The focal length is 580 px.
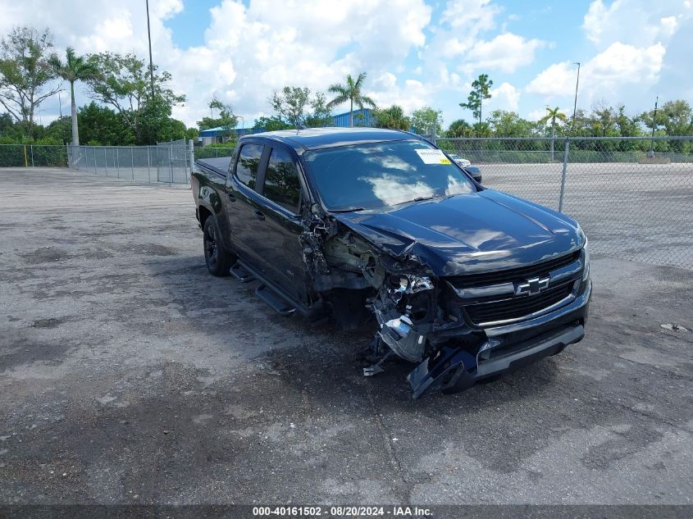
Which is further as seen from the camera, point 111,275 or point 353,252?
point 111,275

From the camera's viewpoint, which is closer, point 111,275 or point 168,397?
point 168,397

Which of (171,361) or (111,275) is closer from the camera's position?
(171,361)

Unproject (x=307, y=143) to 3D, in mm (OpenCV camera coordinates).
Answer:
(-362, -1092, 5402)

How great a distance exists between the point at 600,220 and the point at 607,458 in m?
10.6

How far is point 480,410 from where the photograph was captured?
3.87 meters

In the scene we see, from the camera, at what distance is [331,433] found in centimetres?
361

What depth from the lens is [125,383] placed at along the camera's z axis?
4320mm

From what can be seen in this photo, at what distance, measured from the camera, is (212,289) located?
6.89 meters

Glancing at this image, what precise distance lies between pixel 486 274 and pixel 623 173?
26.2ft

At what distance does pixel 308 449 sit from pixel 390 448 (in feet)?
1.60

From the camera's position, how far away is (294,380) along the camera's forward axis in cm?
436

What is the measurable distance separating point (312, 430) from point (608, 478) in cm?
172

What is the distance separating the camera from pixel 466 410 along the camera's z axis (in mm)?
3877

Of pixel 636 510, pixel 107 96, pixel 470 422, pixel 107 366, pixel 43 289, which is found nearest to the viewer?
pixel 636 510

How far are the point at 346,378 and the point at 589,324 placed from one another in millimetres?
2630

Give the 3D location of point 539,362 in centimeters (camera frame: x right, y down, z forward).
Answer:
(153, 82, 457)

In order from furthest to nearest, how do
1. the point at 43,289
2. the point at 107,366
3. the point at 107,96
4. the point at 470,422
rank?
the point at 107,96 → the point at 43,289 → the point at 107,366 → the point at 470,422

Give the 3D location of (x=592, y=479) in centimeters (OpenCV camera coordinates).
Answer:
(133, 119, 311)

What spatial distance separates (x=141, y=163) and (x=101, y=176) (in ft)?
17.9

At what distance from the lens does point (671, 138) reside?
23.3 ft

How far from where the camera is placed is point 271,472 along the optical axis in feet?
10.5

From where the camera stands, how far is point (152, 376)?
175 inches
